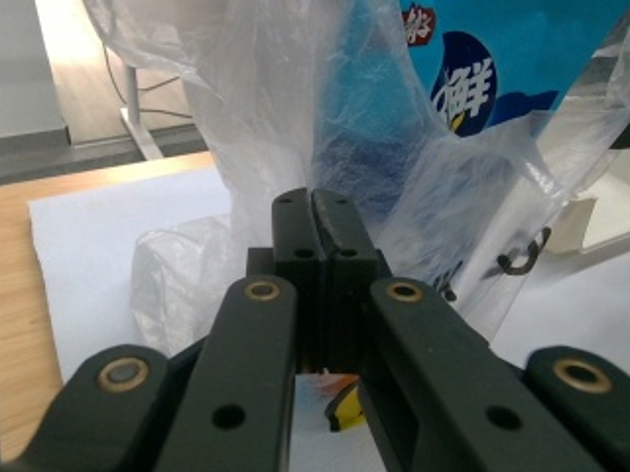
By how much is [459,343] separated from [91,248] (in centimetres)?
37.3

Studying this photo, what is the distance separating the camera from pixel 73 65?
83.26 inches

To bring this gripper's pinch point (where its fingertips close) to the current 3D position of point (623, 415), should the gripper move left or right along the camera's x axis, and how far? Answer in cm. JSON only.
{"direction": "right", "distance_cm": 3.7}

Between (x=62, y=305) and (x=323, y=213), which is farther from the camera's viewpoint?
(x=62, y=305)

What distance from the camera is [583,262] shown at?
1.548ft

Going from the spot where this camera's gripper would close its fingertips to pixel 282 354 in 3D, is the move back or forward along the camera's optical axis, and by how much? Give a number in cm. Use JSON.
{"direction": "back", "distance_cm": 5.0}

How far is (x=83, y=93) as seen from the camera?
192.6 cm

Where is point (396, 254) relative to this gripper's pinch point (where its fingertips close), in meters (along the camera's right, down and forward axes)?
(0.035, 0.006, 0.078)

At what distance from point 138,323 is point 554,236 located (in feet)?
1.307

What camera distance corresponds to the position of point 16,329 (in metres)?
0.312

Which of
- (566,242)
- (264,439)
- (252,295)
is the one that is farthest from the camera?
(566,242)

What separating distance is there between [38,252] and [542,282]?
1.545ft

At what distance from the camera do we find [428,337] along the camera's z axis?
68 mm

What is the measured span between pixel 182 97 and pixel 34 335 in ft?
6.510

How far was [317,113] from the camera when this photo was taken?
0.482 ft

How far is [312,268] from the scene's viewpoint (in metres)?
0.087

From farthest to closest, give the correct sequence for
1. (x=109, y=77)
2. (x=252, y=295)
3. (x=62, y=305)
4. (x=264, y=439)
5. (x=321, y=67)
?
(x=109, y=77) → (x=62, y=305) → (x=321, y=67) → (x=252, y=295) → (x=264, y=439)

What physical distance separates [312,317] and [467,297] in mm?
172

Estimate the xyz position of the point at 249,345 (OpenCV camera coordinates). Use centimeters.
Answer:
(-1.0, 1.6, 6.3)

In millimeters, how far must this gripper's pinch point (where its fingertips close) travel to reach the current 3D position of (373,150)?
61

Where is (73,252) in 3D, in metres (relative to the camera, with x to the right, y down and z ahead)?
(-0.213, 0.015, 0.360)

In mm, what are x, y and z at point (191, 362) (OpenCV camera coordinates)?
(-20, 21, 69)

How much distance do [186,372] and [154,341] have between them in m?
0.251

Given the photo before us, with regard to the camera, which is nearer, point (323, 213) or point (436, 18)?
point (323, 213)

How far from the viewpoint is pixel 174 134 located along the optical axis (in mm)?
1801

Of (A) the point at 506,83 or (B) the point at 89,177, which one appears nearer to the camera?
(A) the point at 506,83

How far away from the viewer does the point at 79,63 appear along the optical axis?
2.152 metres
